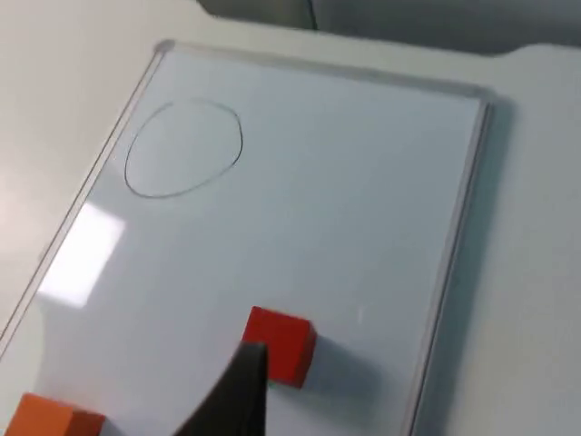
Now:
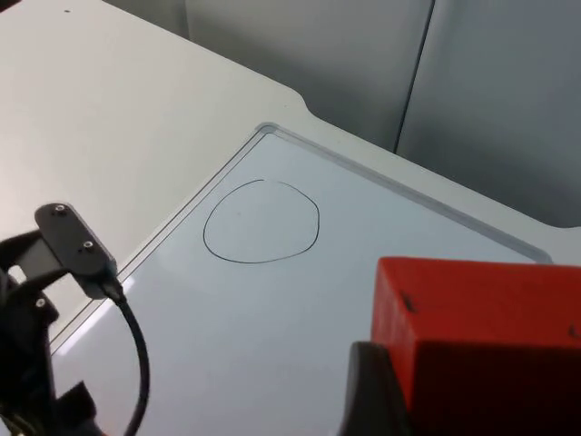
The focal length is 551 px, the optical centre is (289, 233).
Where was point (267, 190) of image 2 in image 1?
[180, 112]
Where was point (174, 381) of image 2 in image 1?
[129, 334]
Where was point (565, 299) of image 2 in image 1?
on the gripper
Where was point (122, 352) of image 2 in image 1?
[72, 321]
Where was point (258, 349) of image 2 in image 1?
[205, 279]
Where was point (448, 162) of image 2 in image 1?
[371, 20]
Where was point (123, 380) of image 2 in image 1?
[80, 347]
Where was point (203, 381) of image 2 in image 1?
[158, 325]
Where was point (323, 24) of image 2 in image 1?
out of view
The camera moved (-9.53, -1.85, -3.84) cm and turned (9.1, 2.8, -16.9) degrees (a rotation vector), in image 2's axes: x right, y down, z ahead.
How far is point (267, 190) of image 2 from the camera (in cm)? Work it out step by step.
Same point in image 1: (180, 112)
Lens distortion: small
Corrected for the turn = (180, 112) rotated by (-9.1, -2.8, 16.9) degrees = (182, 170)
Disparity in x = 182 − 267 = -85 px
Pixels from centre = 182 − 289 = -107 px
Depth = (focal length × move right − pixels from centre × move ahead) / disparity = (551 × (-9.53) − (-107) × (-3.84)) / (-85) = (-5251.03 − 410.88) / (-85) = -5661.91 / (-85) = 66.6 cm
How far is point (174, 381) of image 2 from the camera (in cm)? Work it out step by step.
Same point in image 1: (129, 334)
Lens distortion: small
Corrected for the turn = (129, 334) rotated by (-9.1, -2.8, 16.9) degrees = (56, 370)
Disparity in x = 56 − 174 = -118 px
Pixels from centre = 56 − 289 = -233 px
Depth = (focal length × move right − pixels from centre × move ahead) / disparity = (551 × (-9.53) − (-233) × (-3.84)) / (-118) = (-5251.03 − 894.72) / (-118) = -6145.75 / (-118) = 52.1 cm
